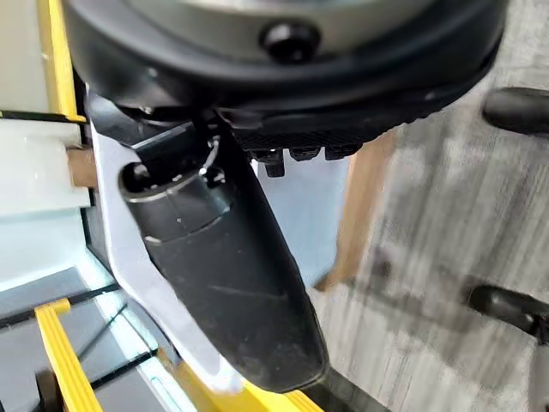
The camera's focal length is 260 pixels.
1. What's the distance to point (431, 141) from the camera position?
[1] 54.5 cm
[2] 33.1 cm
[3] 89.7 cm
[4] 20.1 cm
[1] 54.5 cm
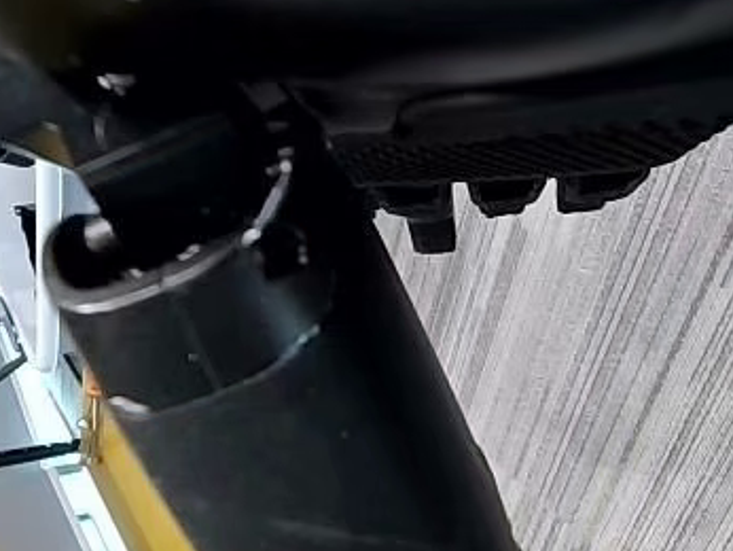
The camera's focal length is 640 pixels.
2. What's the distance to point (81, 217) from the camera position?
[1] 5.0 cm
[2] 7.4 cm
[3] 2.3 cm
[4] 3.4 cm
[2] 7.4 cm
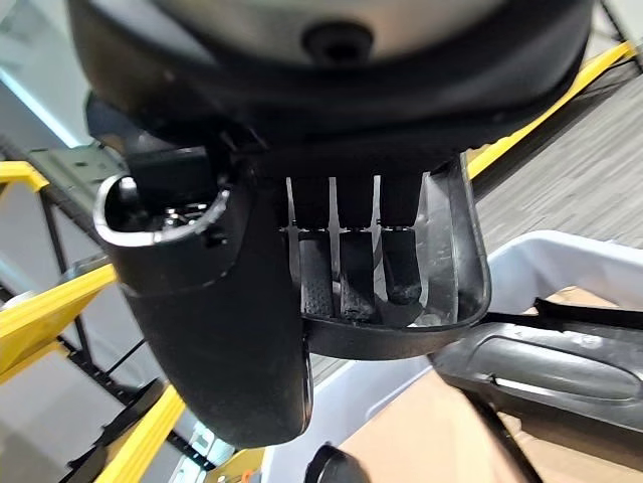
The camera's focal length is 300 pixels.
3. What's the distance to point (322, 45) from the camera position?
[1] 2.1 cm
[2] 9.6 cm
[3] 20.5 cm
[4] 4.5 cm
[4] 4.5 cm
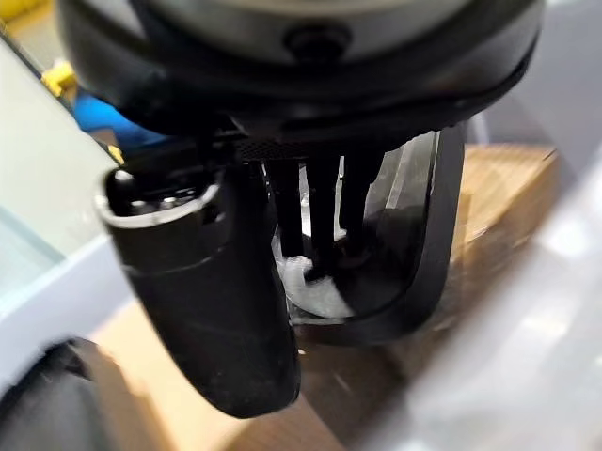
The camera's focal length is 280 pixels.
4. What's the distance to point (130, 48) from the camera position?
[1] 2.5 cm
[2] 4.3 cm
[2] 4.3 cm
